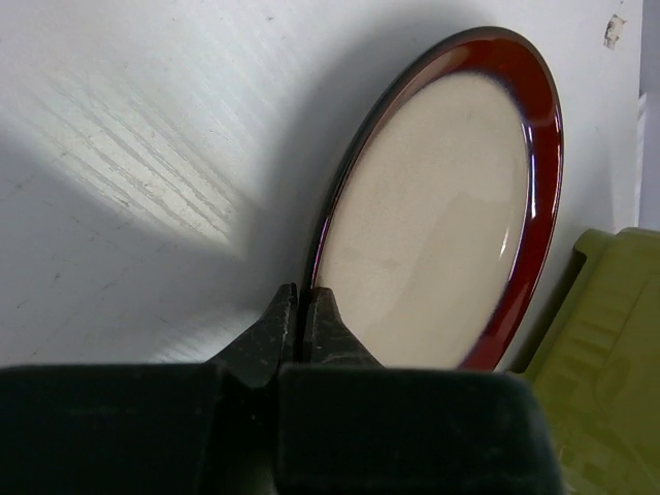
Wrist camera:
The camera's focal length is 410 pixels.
- distance from camera to the maroon-rimmed cream plate at x=443, y=217? I need it in millimeters. If it isn't there, say "absent".
- Depth: 206 millimetres.
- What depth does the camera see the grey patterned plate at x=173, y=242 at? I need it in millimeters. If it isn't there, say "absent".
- absent
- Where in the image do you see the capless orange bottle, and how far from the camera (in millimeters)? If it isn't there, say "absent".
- absent
- Distance to the point at x=571, y=441 exceeds distance to the point at x=206, y=169 by how much? I need it in millimeters.
- Close to 174 millimetres.
